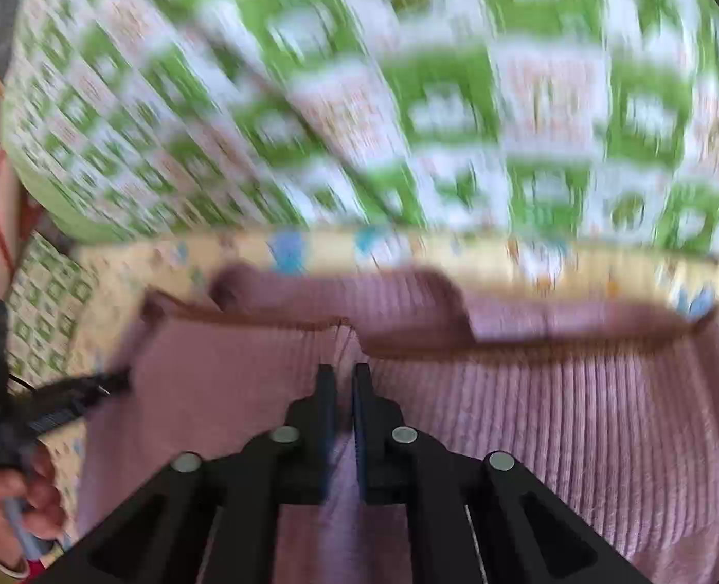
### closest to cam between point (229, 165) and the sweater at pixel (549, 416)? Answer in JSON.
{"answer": "sweater at pixel (549, 416)"}

